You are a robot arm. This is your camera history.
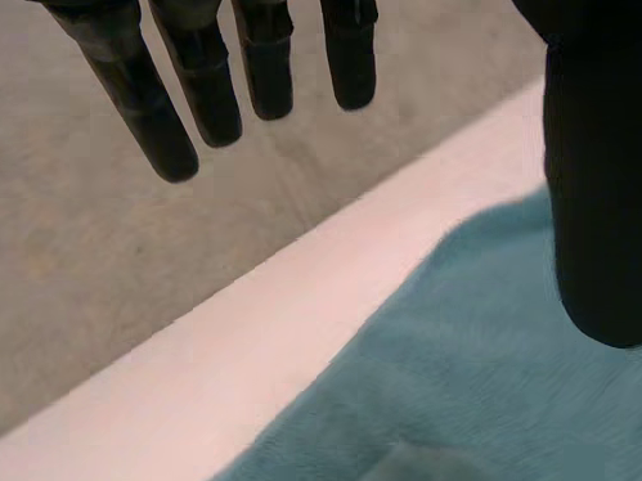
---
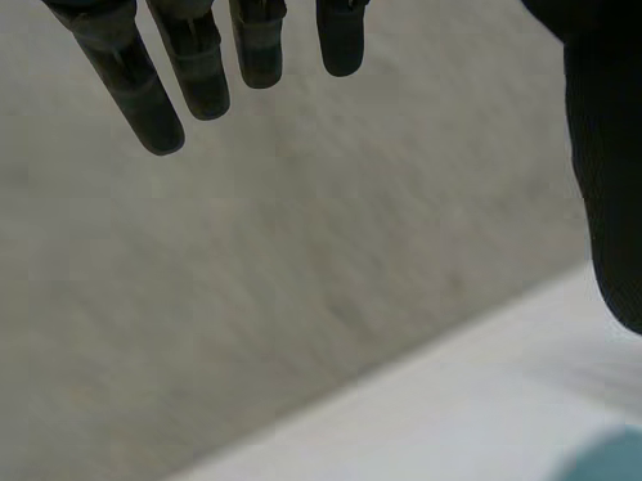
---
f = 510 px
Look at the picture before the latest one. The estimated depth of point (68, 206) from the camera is 0.60 m.
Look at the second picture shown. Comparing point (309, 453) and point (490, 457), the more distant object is point (309, 453).
